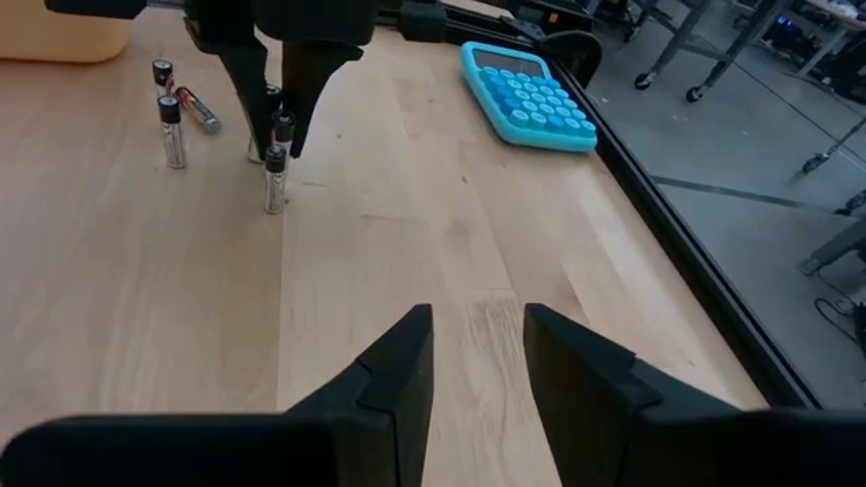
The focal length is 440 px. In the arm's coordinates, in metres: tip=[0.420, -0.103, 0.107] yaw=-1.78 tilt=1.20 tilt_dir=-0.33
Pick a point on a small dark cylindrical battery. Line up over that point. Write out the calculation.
Small dark cylindrical battery: at (169, 106)
Where the gripper would land: (380, 477)
Error right in the image ~ -0.141 m
Error up in the image ~ 0.152 m
Image right, in the arm's axes = (cos(yaw), sin(yaw)) = (cos(-1.78), sin(-1.78)) = (-0.208, -0.978)
Image up, in the arm's axes = (-sin(yaw), cos(yaw)) = (0.978, -0.208)
Move = error right * image right + error up * image up = -0.141 * (-0.208, -0.978) + 0.152 * (0.978, -0.208) = (0.178, 0.106) m
Target = tip + move = (0.420, -0.103) + (0.178, 0.106) = (0.598, 0.003) m
Length of the move = sqrt(0.178**2 + 0.106**2) = 0.207 m
Lined up already (within 0.02 m)? 0.207 >= 0.02, so no
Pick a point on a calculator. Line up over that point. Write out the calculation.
Calculator: at (536, 117)
Where the gripper would land: (380, 477)
Error right in the image ~ 0.105 m
Error up in the image ~ 0.300 m
Image right, in the arm's axes = (cos(yaw), sin(yaw)) = (cos(-1.78), sin(-1.78)) = (-0.208, -0.978)
Image up, in the arm's axes = (-sin(yaw), cos(yaw)) = (0.978, -0.208)
Move = error right * image right + error up * image up = 0.105 * (-0.208, -0.978) + 0.300 * (0.978, -0.208) = (0.272, -0.165) m
Target = tip + move = (0.420, -0.103) + (0.272, -0.165) = (0.692, -0.268) m
Length of the move = sqrt(0.272**2 + (-0.165)**2) = 0.318 m
Lined up already (within 0.02 m)? 0.318 >= 0.02, so no
